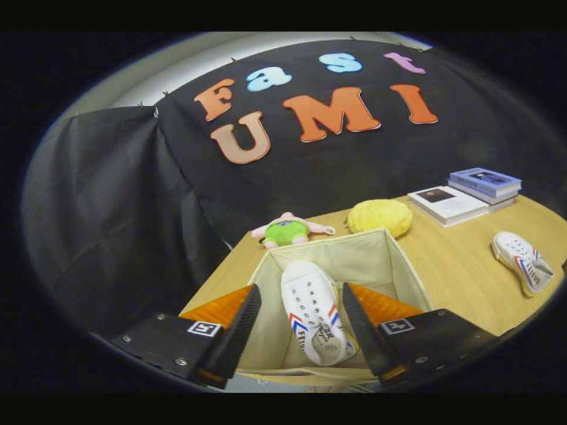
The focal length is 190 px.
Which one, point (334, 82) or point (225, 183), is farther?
point (225, 183)

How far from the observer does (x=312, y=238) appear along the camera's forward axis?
62.0cm

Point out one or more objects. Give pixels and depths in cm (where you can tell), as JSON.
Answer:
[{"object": "yellow plush ball", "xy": [380, 217], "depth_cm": 41.2}, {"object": "cream fabric storage box", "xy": [372, 254], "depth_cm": 26.2}, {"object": "white canvas shoe", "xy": [313, 310]}, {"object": "white book", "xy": [446, 203], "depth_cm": 43.3}, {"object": "light wood-grain bench", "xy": [458, 277], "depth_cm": 22.3}, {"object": "pink plush toy", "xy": [289, 231], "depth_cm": 56.0}]

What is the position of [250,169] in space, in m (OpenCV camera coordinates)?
(-0.166, -0.244, 0.917)

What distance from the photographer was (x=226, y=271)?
606 mm

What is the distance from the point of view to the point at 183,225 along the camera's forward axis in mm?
990

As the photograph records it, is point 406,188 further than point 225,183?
No

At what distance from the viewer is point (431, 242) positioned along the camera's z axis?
0.352 meters

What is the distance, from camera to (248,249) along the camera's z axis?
0.712 meters

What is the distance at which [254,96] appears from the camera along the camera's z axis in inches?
29.58

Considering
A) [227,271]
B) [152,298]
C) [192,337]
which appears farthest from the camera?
[152,298]

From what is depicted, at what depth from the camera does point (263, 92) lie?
2.409 ft

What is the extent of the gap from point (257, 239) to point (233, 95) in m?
0.801

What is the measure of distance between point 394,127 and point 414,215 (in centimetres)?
47.5

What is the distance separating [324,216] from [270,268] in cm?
53.7

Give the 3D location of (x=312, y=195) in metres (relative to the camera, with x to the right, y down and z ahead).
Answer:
(0.136, -0.092, 0.897)

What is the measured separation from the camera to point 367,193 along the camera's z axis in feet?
2.701

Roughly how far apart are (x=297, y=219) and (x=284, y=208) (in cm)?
39.1
